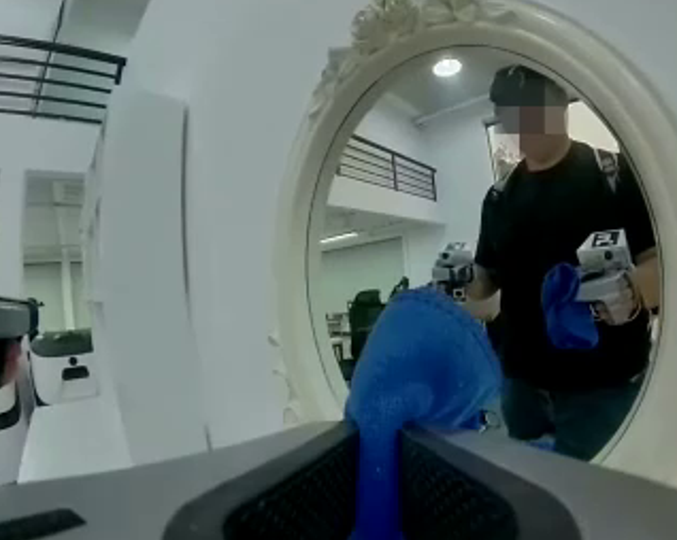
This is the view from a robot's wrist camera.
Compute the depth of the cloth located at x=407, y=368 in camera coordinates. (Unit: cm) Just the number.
10.7

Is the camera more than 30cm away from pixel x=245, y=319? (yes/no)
yes

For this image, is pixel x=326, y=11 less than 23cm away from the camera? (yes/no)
no

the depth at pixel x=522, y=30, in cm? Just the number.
23.1

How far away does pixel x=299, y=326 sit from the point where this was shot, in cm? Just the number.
50.4

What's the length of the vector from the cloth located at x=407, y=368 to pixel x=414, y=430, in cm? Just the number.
2.1

